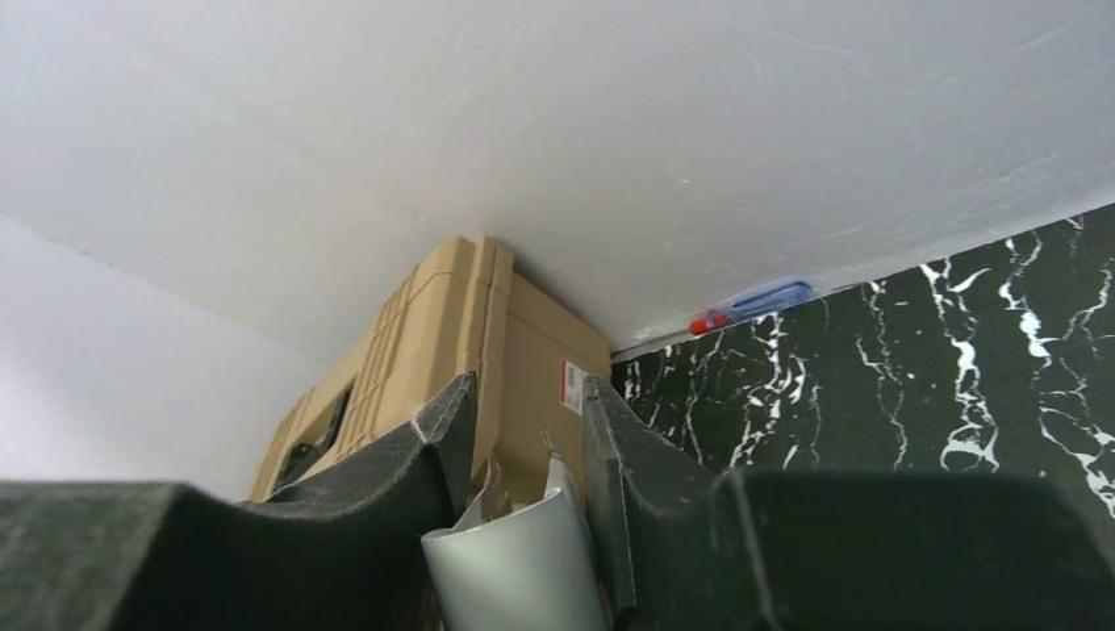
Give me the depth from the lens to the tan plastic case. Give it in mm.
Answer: roughly 461 millimetres
